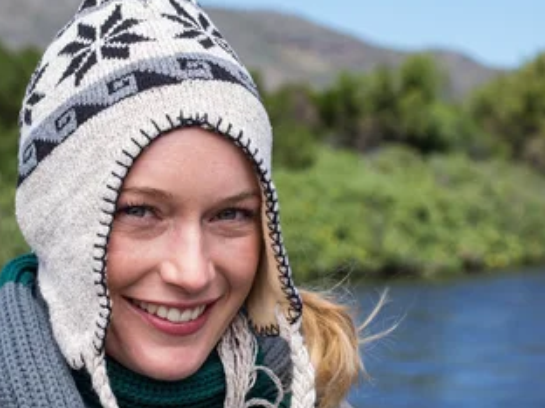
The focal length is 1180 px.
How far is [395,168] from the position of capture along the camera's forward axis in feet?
106

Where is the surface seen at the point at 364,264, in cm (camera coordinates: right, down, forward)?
(207, 137, 2686)

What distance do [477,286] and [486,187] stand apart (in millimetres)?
8058

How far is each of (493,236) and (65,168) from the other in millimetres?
28542

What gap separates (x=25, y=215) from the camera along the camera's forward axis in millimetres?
1678

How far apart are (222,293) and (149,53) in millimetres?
372

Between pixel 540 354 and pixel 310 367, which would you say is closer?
pixel 310 367

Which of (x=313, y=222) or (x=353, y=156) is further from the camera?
(x=353, y=156)

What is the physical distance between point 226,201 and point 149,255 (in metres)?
0.13

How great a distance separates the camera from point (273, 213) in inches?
65.0

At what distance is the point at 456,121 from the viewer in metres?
38.3

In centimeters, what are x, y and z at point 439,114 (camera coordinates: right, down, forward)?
(525, -283, 3782)

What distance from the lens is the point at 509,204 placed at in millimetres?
31060

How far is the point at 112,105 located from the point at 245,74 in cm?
22

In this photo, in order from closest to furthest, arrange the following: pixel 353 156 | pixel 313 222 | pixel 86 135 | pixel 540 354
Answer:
pixel 86 135 < pixel 540 354 < pixel 313 222 < pixel 353 156

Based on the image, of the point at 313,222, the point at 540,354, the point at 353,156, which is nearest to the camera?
the point at 540,354

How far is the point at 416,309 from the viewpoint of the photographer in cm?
2068

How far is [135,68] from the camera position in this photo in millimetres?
1563

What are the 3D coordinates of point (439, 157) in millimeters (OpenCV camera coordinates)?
(4793, -1324, 34461)

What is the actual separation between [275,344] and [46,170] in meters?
0.49

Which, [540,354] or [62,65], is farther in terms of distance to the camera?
[540,354]

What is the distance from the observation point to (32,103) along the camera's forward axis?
1.66m

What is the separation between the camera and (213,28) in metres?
1.70
